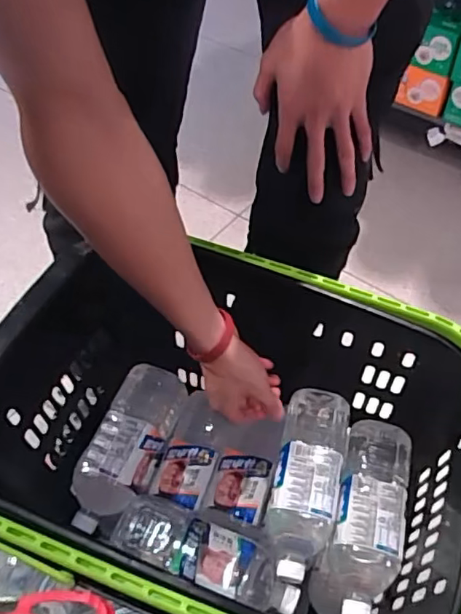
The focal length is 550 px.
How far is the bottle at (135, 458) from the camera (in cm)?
74.9
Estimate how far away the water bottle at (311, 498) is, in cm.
68.4
